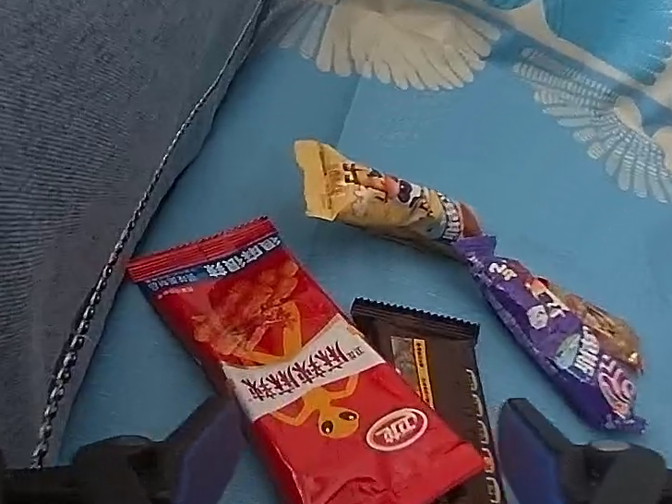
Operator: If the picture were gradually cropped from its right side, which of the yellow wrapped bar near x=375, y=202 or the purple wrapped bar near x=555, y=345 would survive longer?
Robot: The yellow wrapped bar.
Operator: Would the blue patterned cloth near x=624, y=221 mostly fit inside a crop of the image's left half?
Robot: No.
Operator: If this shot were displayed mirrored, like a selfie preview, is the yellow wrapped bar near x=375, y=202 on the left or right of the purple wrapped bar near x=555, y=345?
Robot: Right.
